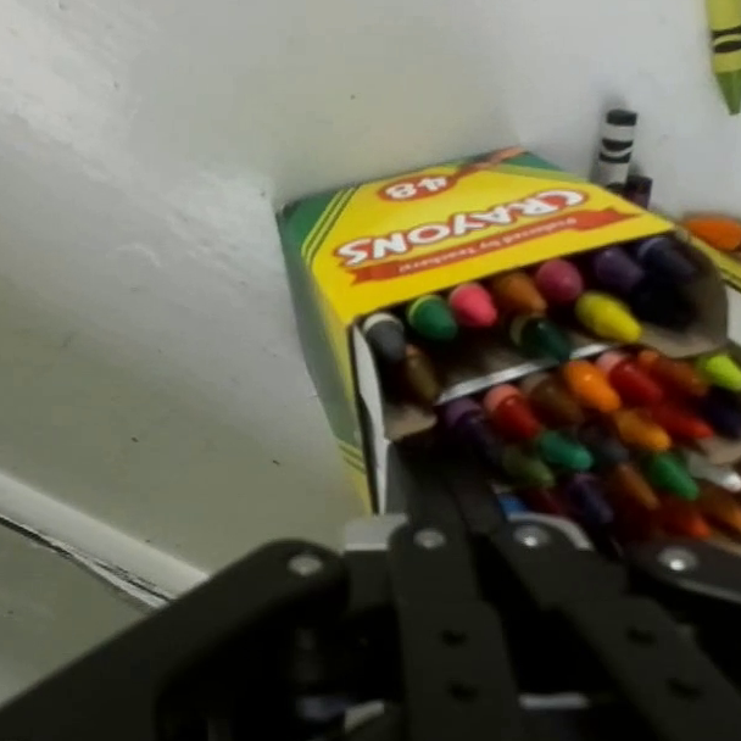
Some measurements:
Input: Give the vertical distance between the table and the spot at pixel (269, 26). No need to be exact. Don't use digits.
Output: zero millimetres
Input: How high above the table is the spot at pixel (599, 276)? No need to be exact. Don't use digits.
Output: ninety-seven millimetres
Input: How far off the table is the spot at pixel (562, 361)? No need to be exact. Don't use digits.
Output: one hundred eleven millimetres
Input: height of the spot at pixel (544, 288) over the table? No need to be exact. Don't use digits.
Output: ninety-eight millimetres
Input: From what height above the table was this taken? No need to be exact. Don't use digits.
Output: two hundred fifty-two millimetres
